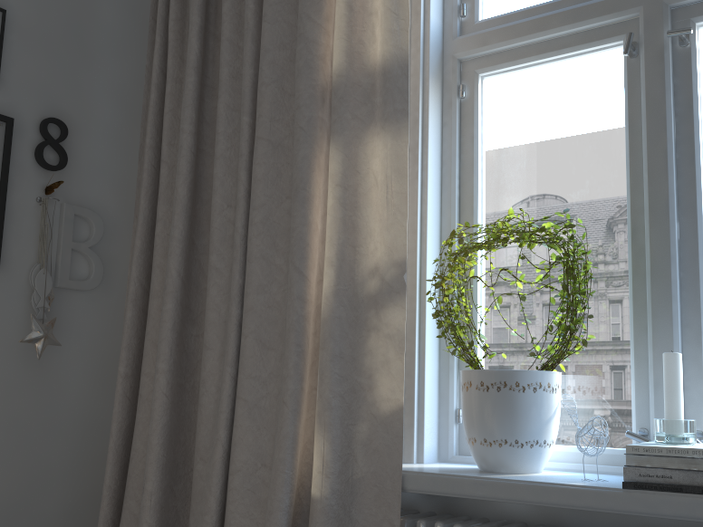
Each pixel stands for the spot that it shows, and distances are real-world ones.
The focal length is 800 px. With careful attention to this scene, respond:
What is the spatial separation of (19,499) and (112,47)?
52.5 inches

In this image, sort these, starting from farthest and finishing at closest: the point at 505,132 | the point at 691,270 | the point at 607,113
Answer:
the point at 505,132, the point at 607,113, the point at 691,270

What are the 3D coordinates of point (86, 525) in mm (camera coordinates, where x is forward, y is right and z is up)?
(2273, -746, -739)

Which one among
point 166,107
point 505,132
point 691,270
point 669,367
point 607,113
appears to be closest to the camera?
point 669,367

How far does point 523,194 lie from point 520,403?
0.55 meters

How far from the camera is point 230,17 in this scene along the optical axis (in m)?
2.09

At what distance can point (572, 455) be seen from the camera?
67.7 inches

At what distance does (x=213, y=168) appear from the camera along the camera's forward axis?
2.11 m

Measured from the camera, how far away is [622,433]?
169 centimetres

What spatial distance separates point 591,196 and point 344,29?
0.67 m

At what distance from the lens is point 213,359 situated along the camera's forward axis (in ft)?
6.25

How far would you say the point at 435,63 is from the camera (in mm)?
2010

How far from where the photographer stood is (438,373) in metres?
1.91

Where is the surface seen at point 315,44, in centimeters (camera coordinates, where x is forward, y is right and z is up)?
(185, -8, 50)

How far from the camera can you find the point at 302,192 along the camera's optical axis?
5.84ft

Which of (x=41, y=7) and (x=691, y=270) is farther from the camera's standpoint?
(x=41, y=7)

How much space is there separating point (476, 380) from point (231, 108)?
94 cm

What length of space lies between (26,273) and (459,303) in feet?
3.86

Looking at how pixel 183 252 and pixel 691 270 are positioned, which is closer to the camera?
pixel 691 270

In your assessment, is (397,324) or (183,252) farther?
(183,252)

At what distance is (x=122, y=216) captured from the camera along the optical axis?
2.46m

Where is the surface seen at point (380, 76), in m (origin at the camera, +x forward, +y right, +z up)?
(1.77, 0.06, 0.41)

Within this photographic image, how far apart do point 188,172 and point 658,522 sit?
1.34 m
